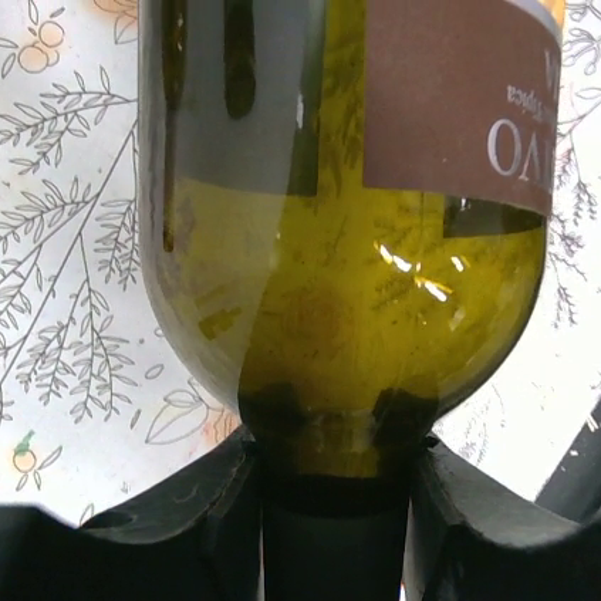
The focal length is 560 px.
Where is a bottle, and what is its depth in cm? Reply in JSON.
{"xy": [345, 155], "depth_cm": 8.0}
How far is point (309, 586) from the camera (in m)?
0.106
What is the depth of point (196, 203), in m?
0.087
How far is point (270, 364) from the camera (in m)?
0.092
